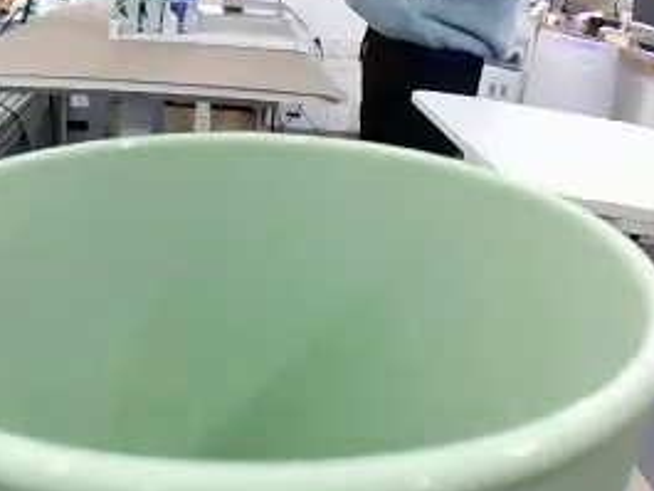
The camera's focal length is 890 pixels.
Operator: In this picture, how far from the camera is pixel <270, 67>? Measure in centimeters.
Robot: It's roughly 147.5 cm from the lens.
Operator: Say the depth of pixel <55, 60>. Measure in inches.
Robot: Depth: 55.5 in.
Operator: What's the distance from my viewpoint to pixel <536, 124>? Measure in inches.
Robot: The depth is 48.0 in.
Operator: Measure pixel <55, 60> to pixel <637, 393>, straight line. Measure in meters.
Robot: About 1.460 m, straight-line.
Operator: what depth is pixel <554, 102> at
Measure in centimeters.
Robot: The depth is 350.6 cm.
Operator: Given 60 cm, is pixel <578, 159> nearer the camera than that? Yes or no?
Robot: no
